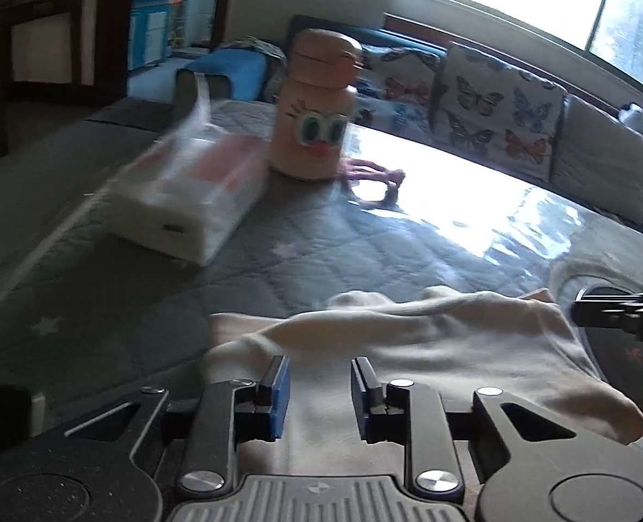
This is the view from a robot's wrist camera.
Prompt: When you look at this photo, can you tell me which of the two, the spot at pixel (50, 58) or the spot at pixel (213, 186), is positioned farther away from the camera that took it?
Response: The spot at pixel (50, 58), it's more distant.

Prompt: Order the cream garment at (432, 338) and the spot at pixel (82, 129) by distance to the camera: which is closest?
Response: The cream garment at (432, 338) is closest.

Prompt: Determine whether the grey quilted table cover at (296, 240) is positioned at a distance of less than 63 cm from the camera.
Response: Yes

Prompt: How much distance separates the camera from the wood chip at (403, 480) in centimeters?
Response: I don't see the wood chip anywhere in the frame.

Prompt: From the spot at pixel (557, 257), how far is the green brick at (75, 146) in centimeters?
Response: I'd need a view that shows the green brick, and this one doesn't.

